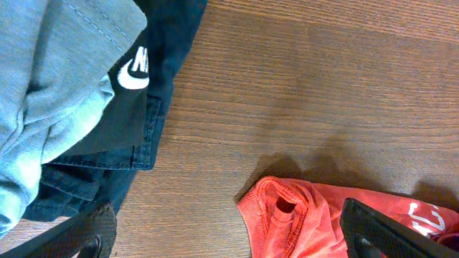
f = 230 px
> Tell me whether the white swoosh at (x=131, y=82) is left or right of the end effector.
Left
> Find the gripper-frame vertical offset from the pointing axis to the white swoosh at (x=131, y=82).
Up: 1.5 inches
> How much approach distance remains between the fingertips and the white swoosh at (x=131, y=82)?
2.2 inches
